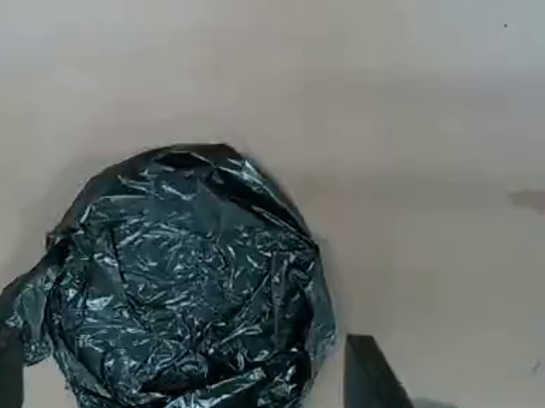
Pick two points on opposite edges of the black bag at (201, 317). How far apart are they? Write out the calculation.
True size ≈ 31.9 cm
Edges: (68, 212), (303, 397)
Size in the image = sqrt((303 - 68)^2 + (397 - 212)^2) = 299 px
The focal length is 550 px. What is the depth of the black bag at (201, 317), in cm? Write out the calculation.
Depth = focal length * true size / size in the image = 550 * 31.9 / 299 = 58.7 cm
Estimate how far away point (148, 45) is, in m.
0.564
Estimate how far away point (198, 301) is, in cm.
61.9
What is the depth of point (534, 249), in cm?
60.1
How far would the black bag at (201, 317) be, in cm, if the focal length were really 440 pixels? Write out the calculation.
Depth = focal length * true size / size in the image = 440 * 31.9 / 299 = 46.9 cm
